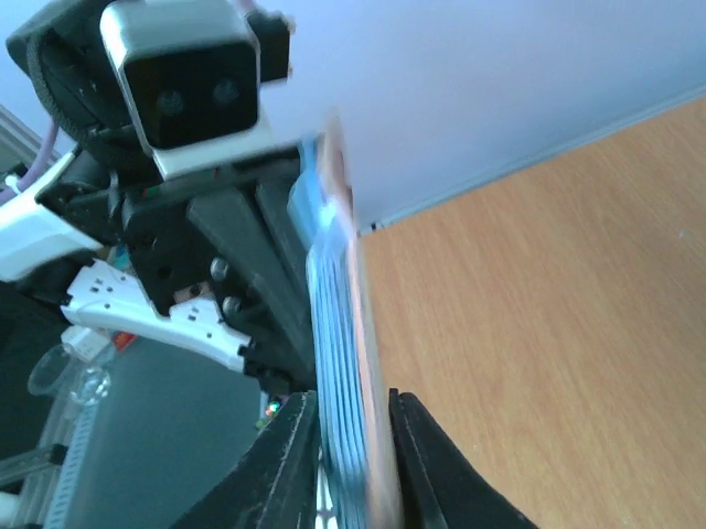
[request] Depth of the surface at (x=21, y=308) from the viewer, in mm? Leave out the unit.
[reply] 425
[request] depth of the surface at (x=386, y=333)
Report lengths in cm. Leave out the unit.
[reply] 58.6
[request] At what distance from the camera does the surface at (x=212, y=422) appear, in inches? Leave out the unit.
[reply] 24.3
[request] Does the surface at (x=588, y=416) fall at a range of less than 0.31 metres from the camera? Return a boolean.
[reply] False
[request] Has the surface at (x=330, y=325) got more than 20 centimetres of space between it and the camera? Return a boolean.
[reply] False
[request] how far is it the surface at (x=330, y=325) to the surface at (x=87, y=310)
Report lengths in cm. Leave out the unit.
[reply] 43.5
